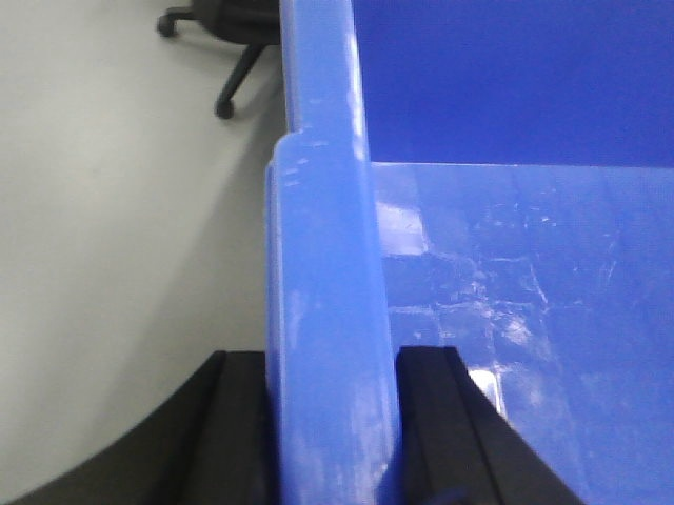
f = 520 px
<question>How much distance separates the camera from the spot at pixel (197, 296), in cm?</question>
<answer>129.0</answer>
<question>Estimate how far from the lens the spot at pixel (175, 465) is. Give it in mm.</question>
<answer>75</answer>
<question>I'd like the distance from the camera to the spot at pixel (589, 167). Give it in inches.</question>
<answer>13.1</answer>
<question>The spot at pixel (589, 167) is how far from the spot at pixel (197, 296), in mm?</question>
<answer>1088</answer>
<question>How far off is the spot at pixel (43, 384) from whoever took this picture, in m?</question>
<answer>1.148</answer>
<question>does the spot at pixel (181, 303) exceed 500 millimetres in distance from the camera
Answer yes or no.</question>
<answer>yes</answer>
